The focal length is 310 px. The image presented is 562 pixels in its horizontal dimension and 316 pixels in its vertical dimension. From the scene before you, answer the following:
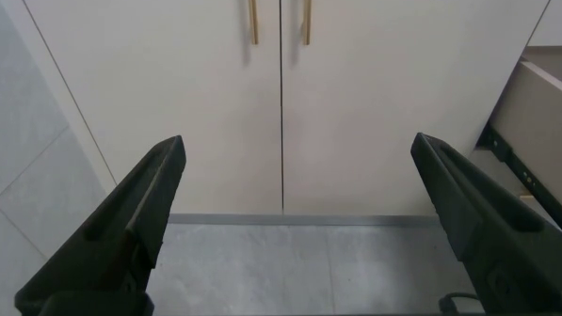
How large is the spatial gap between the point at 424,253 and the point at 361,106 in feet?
1.431

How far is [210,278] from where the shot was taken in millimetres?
704

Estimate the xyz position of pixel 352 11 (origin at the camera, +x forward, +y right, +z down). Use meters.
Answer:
(0.413, 0.096, -0.197)

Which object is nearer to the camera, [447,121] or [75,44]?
[75,44]

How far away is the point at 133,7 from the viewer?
41.3cm

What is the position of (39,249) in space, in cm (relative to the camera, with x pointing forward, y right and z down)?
(48.8, -39.4, 14.9)

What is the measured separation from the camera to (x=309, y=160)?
0.595 metres

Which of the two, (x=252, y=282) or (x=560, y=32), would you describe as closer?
(x=560, y=32)

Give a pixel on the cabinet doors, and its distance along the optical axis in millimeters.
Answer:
[373, 99], 501 millimeters

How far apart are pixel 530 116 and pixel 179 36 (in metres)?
0.520

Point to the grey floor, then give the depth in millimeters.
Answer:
(289,268), 717 millimeters

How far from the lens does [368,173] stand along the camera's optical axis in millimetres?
613

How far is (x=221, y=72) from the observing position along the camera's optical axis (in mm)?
476

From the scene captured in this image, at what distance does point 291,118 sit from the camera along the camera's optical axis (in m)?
0.530

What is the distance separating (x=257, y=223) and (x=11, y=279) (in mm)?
495

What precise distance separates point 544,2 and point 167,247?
84.4 centimetres

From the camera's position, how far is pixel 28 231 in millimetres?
468

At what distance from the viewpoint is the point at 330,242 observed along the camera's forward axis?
76.6 centimetres

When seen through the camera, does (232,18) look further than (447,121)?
No
